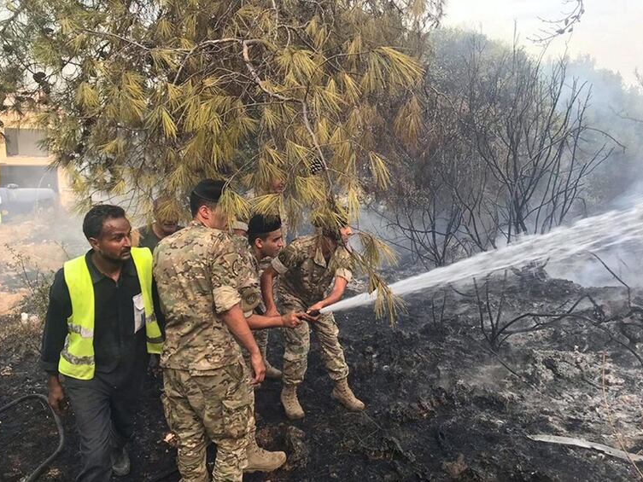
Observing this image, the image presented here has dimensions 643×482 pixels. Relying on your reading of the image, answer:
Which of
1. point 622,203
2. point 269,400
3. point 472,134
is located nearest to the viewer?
point 269,400

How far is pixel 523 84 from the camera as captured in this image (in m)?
5.28

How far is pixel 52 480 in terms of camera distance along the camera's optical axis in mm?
2668

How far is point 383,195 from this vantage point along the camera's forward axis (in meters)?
5.08

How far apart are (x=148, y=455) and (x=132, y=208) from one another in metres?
1.70

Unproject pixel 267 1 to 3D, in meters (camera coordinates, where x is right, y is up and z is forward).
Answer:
(-0.39, 1.73, 3.19)

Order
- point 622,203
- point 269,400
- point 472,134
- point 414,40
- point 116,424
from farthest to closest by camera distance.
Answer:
point 622,203 > point 472,134 > point 414,40 > point 269,400 > point 116,424

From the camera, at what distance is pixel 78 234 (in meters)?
14.4

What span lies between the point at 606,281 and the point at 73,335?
6719 millimetres

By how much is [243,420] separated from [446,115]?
461cm

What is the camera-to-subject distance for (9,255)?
11477 mm

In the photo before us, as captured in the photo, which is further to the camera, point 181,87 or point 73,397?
point 181,87

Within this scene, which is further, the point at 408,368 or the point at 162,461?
the point at 408,368

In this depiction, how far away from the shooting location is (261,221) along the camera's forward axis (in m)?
2.87

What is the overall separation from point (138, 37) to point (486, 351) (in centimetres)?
393

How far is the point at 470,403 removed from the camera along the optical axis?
3384 mm

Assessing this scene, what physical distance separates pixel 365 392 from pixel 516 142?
3.32 metres

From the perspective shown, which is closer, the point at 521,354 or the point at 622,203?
the point at 521,354

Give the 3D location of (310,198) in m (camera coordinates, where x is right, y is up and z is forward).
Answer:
(-0.06, 0.22, 2.33)

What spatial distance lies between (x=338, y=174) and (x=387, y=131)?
203 cm

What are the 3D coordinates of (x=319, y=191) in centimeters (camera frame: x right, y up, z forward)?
(-1, 26, 234)

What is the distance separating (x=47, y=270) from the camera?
34.2ft

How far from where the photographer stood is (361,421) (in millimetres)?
3178
